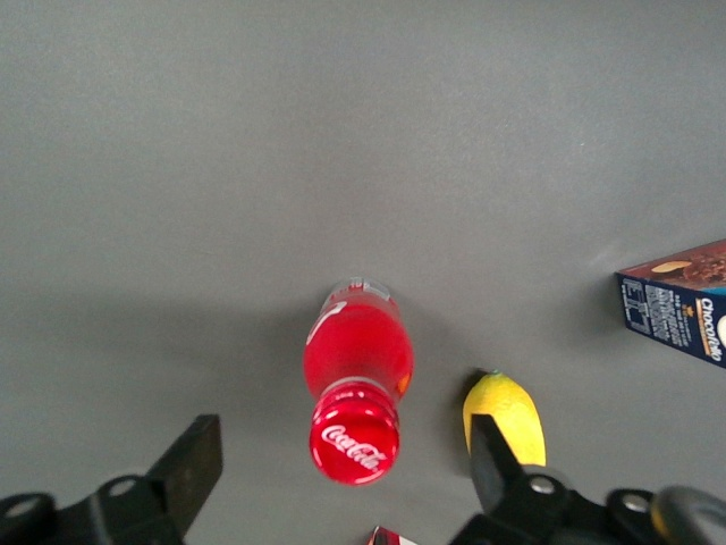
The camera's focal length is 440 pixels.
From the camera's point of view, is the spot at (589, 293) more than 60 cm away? no
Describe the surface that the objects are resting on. The objects are on a plain, smooth grey surface.
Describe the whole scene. A red Coca-Cola bottle with a red cap is near the middle of a grey surface, with a yellow lemon-like object to its right. A dark blue and brown box is partly in view at the right edge, and a small piece of a red and white item shows at the bottom. Black gripper fingers reach in from the lower left and lower right.
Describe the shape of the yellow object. The yellow object is a rounded oval that is longer than it is wide, like a lemon.
